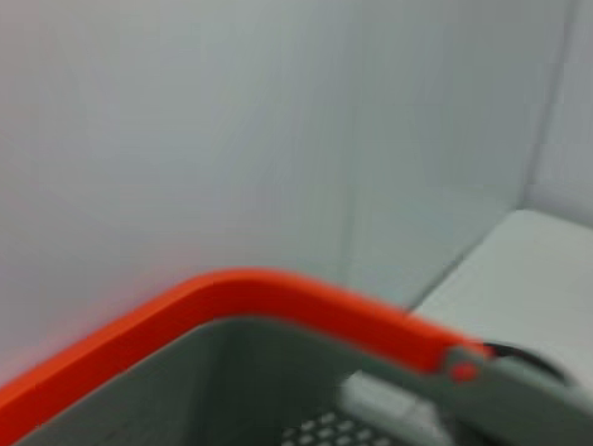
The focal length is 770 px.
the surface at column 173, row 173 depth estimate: 34 cm
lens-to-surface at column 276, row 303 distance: 37 cm
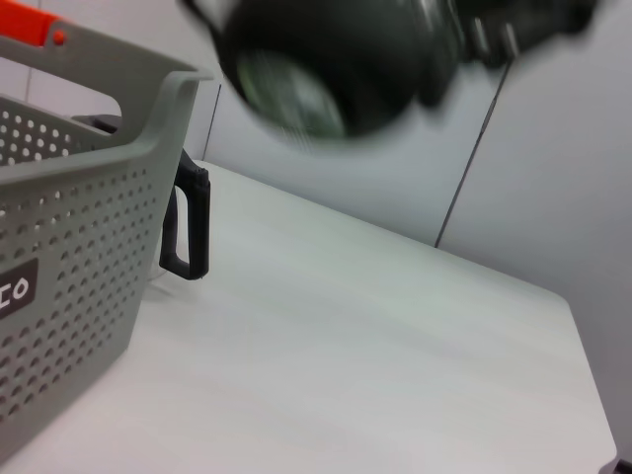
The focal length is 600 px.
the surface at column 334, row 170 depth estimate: 89 cm
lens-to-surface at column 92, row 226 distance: 28 cm
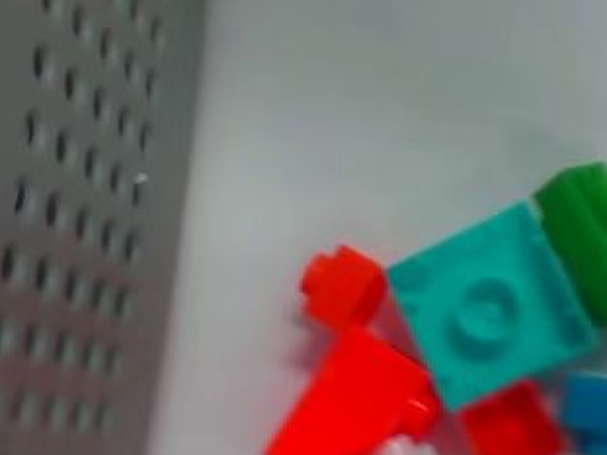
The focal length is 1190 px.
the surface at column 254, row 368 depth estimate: 25 cm
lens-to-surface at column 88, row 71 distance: 19 cm
